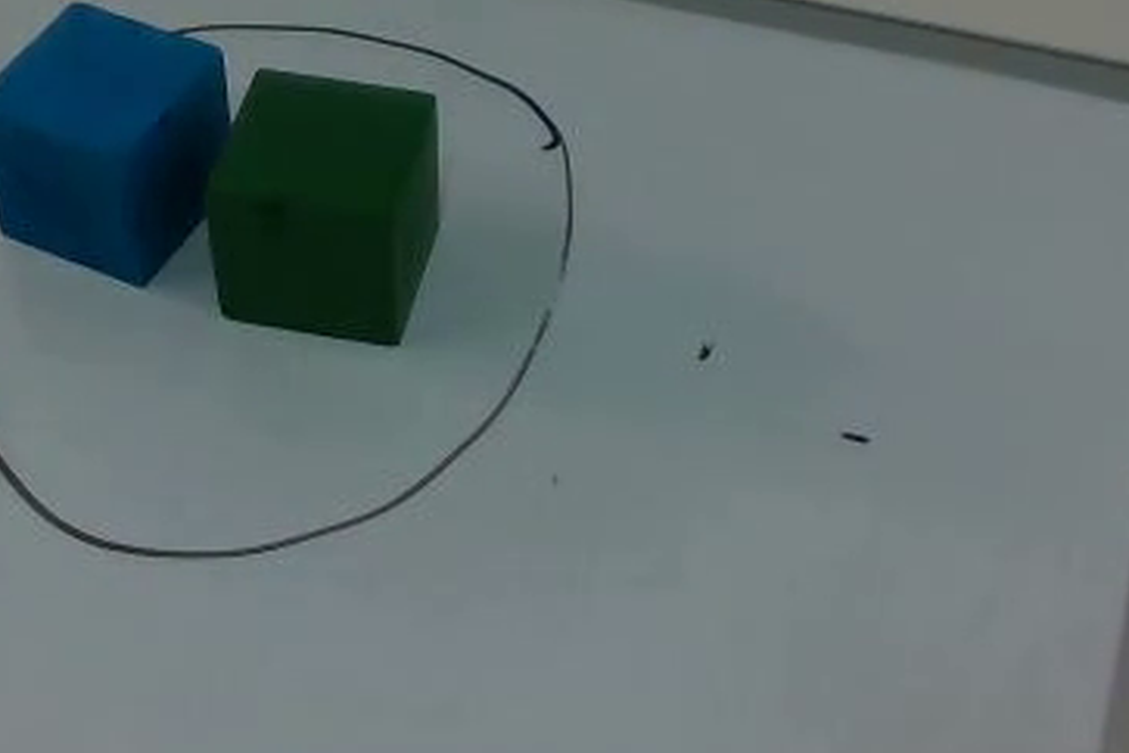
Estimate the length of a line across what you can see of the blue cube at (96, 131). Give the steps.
Actual span ≈ 6.7 cm
Opposite edges: (55, 254), (133, 21)
Apparent span = √((133 − 55)² + (254 − 21)²) = 246 px
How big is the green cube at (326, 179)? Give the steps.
Actual span ≈ 6.6 cm
Opposite edges: (305, 332), (340, 83)
Apparent span = √((340 − 305)² + (332 − 83)²) = 251 px
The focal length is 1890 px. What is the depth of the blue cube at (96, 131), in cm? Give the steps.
Distance from the camera = focal length × actual span ÷ apparent span = 1890 × 6.7 ÷ 246 = 51.5 cm
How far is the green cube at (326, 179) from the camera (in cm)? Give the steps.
Distance from the camera = focal length × actual span ÷ apparent span = 1890 × 6.6 ÷ 251 = 49.7 cm
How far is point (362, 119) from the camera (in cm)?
48.4
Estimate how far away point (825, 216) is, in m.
0.53
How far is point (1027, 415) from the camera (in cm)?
47.9
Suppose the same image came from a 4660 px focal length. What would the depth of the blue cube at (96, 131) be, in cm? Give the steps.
Distance from the camera = focal length × actual span ÷ apparent span = 4660 × 6.7 ÷ 246 = 126.9 cm
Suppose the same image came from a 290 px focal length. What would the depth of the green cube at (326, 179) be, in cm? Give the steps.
Distance from the camera = focal length × actual span ÷ apparent span = 290 × 6.6 ÷ 251 = 7.6 cm
